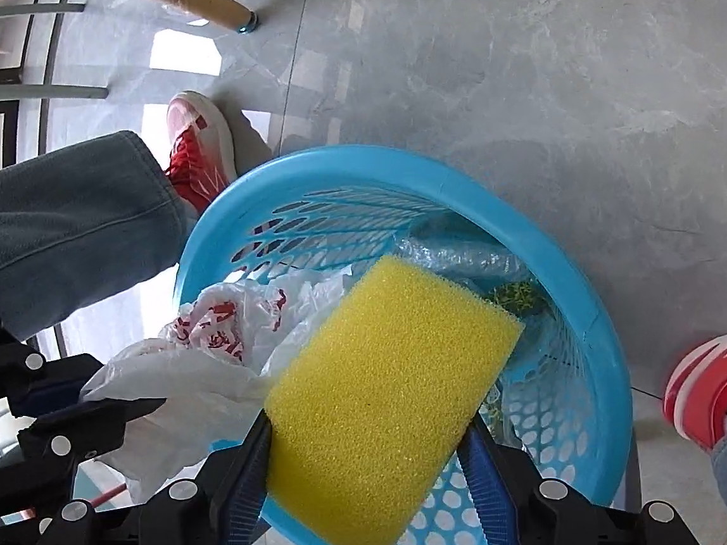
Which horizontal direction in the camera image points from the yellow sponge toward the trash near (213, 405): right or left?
left
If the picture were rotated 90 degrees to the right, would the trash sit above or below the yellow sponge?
above
